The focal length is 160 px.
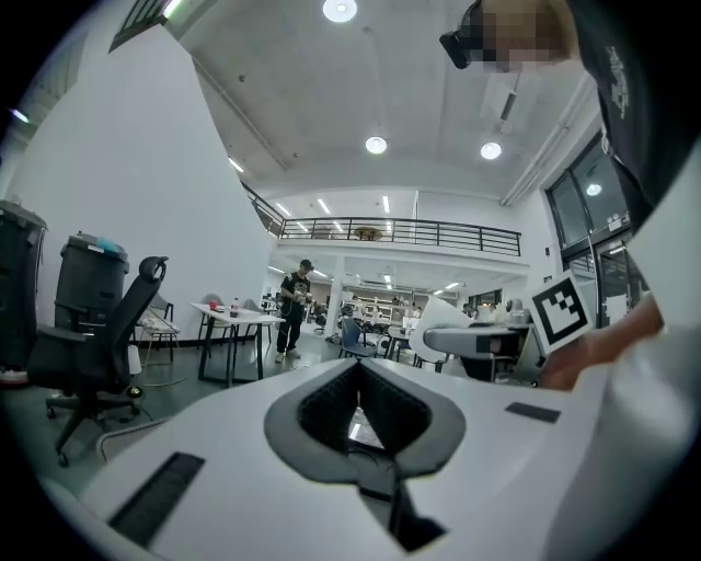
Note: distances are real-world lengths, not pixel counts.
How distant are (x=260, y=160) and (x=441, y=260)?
7147 millimetres

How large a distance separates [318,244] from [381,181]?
2.874 m

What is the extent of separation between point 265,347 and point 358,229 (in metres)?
4.098

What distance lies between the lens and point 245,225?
252.9 centimetres

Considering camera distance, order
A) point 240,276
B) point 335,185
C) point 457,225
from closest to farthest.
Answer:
point 240,276
point 457,225
point 335,185

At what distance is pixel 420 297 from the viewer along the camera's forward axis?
5.826 metres

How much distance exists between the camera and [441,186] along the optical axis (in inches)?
171.38

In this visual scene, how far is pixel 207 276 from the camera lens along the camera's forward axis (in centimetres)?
190.8

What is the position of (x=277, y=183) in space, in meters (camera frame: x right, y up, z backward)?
(-3.029, 3.894, -5.783)

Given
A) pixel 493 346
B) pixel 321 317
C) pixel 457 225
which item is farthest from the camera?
pixel 321 317

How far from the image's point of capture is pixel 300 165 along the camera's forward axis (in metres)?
5.342

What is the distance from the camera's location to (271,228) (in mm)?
5119

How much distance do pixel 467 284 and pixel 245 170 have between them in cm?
973.0

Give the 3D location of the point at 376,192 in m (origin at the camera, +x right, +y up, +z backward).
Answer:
(0.900, 3.398, -5.929)

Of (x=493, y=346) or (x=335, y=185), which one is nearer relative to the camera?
(x=493, y=346)

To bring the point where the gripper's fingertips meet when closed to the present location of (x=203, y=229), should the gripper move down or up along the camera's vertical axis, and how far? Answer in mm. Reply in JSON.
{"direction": "up", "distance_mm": 738}

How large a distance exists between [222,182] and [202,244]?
974mm

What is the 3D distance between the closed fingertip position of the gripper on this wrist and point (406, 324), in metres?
2.236

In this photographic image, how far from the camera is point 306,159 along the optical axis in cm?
502.8

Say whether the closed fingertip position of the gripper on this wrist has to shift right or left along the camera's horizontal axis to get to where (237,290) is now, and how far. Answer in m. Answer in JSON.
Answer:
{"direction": "left", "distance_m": 2.015}

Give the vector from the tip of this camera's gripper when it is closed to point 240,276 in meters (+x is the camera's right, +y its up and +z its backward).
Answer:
(-1.985, 0.112, -2.476)

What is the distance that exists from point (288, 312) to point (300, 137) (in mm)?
5368

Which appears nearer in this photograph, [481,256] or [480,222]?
[481,256]

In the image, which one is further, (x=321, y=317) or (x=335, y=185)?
(x=321, y=317)

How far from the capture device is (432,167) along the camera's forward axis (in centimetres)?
426.9

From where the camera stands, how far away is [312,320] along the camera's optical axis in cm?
737.1

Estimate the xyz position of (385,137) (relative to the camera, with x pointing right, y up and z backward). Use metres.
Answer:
(0.932, 4.152, -3.893)
